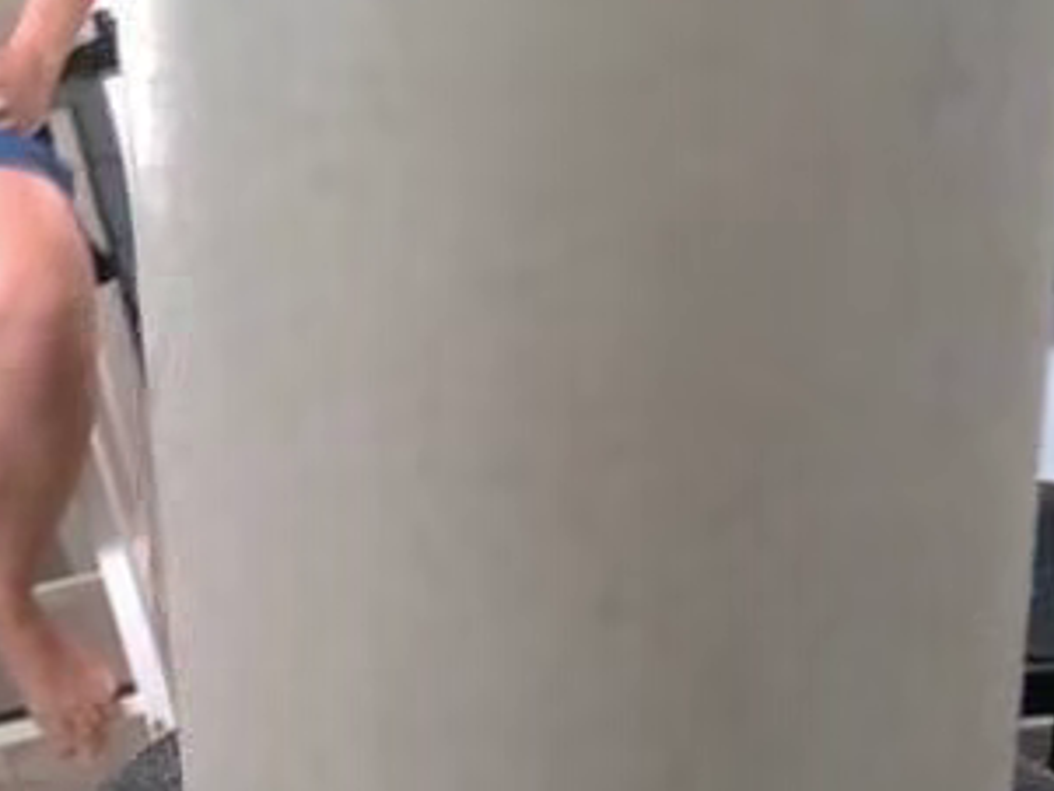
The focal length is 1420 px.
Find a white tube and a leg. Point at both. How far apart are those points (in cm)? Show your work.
White tube: at (740, 481), depth ≈ 5.2 cm
Leg: at (15, 330), depth ≈ 115.6 cm
Gap in the image plane ≈ 39.7 cm
Depth gap = 115.6 - 5.2 = 110.4 cm
Straight-line distance = √(gap in the image plane² + depth gap²) = √(39.7² + 110.4²) = 117.3 cm
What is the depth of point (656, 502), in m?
0.051
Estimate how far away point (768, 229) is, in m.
0.051
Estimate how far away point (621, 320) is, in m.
0.051
